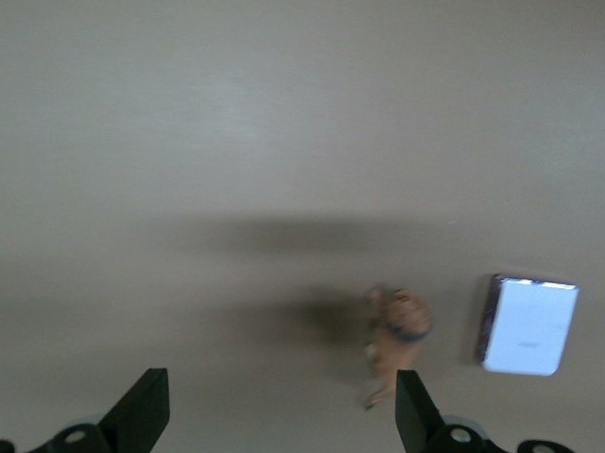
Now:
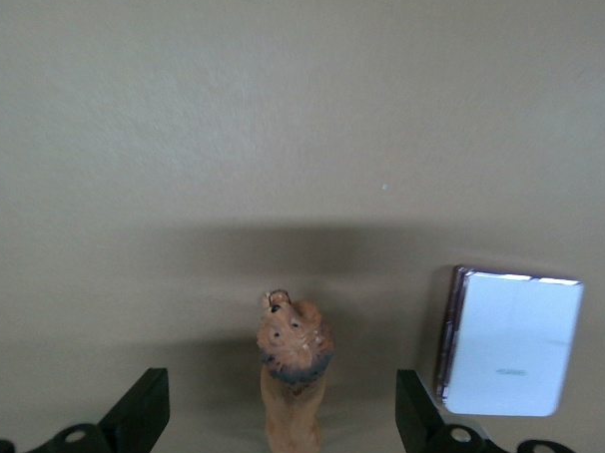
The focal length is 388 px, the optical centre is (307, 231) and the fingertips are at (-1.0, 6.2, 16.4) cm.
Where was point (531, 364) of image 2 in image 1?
[542, 340]
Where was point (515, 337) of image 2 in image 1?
[531, 322]
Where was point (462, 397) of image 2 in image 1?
[495, 360]
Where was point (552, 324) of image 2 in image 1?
[557, 315]
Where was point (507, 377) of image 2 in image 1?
[525, 348]
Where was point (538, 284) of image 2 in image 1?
[548, 287]
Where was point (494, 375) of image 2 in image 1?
[517, 346]
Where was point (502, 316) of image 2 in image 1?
[524, 308]
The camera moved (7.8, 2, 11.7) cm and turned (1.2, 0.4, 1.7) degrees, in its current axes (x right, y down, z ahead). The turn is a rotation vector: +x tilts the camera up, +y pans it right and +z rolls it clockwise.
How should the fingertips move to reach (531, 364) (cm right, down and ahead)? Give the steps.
Match in image 1: (542, 340)
Lens distortion: small
Corrected for the turn = (542, 340) rotated by (-1.2, -0.4, -1.7) degrees = (543, 341)
Parallax in y = 341 - 364 = -23 px
Pixels from centre = 341 - 231 = 110 px
Depth = (focal length * move down - pixels from centre * move ahead) / parallax = (388 * 2 - 110 * 11.7) / (-23) = (776 - 1287) / (-23) = -511 / (-23) = 22.2 cm
Right of the camera = (x - centre x) * depth / focal length = (531 - 307) * 22.2 / 388 = 12.8 cm
Down from the camera = (y - centre y) * depth / focal length = (364 - 231) * 22.2 / 388 = 7.6 cm
Offset = (right, down, depth) - fingertips = (12.8, 7.6, 22.2) - (-1.0, 6.2, 16.4) = (13.8, 1.4, 5.8) cm
Between the fingers? no
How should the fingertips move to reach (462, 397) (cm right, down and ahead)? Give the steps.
Match in image 1: (495, 360)
Lens distortion: small
Corrected for the turn = (495, 360) rotated by (-1.2, -0.4, -1.7) degrees = (497, 363)
Parallax in x = 497 - 462 = 35 px
Pixels from centre = 497 - 307 = 190 px
Depth = (focal length * move right - pixels from centre * move ahead) / parallax = (388 * 7.8 - 190 * 11.7) / 35 = (3026.4 - 2223) / 35 = 803.4 / 35 = 23.0 cm
Right of the camera = (x - centre x) * depth / focal length = (462 - 307) * 23.0 / 388 = 9.2 cm
Down from the camera = (y - centre y) * depth / focal length = (397 - 231) * 23.0 / 388 = 9.8 cm
Offset = (right, down, depth) - fingertips = (9.2, 9.8, 23.0) - (-1.0, 6.2, 16.4) = (10.2, 3.6, 6.6) cm
Between the fingers? no
